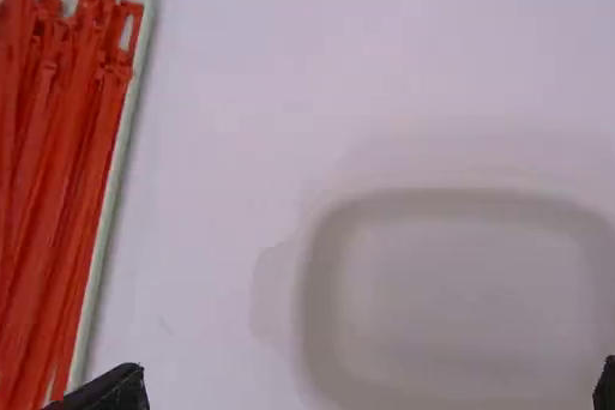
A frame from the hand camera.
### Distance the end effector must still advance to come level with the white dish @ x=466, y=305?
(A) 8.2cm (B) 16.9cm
B

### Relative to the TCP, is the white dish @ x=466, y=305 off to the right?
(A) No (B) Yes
B

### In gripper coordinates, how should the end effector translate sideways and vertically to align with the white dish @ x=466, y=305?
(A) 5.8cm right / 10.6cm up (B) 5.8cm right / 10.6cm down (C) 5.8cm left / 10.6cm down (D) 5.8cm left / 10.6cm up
B

